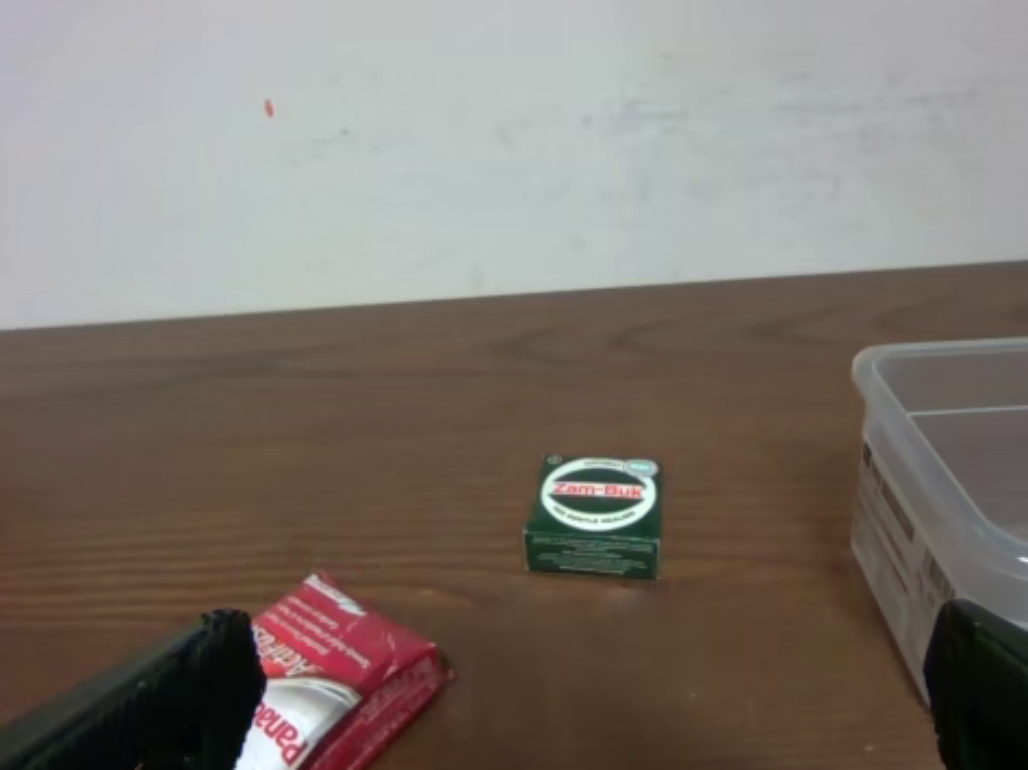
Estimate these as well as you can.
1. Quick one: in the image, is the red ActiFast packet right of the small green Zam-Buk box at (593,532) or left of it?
left
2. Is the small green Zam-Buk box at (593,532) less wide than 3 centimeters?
no
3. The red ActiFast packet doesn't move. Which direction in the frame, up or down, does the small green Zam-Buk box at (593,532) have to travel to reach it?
down
